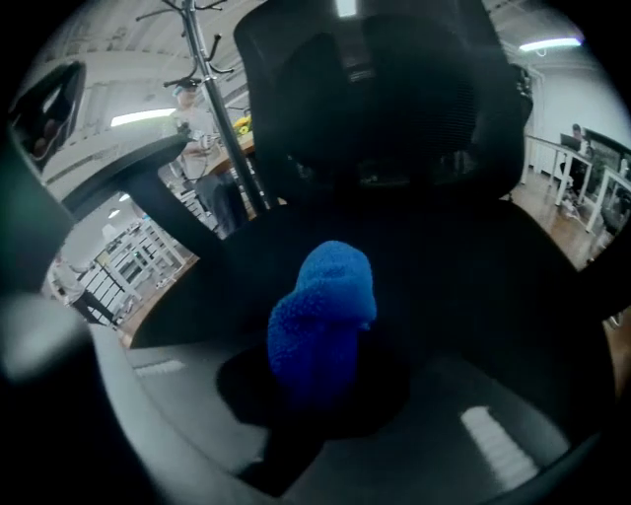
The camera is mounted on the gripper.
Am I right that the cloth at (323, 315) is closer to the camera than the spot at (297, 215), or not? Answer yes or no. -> yes
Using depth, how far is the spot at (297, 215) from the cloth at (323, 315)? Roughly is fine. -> approximately 26 cm
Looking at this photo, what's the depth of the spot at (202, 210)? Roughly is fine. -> approximately 183 cm
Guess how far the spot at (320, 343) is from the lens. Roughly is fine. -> approximately 6 cm
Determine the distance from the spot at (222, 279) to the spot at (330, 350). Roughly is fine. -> approximately 19 cm
